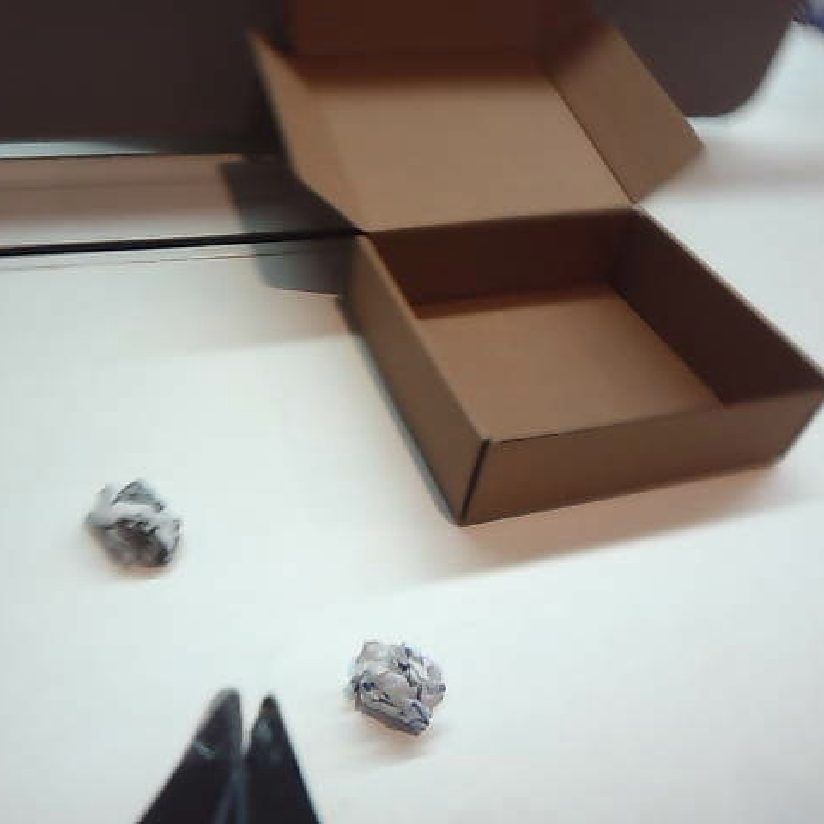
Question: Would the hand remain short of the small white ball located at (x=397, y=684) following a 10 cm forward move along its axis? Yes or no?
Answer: Yes.

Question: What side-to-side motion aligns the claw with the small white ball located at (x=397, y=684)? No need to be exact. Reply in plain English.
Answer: The lateral offset of the small white ball located at (x=397, y=684) from the gripper fingertips is 4 cm to the right.

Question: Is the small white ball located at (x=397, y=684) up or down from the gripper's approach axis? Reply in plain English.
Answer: For pointing at the small white ball located at (x=397, y=684), the required vertical shift in the gripper's frame is down.

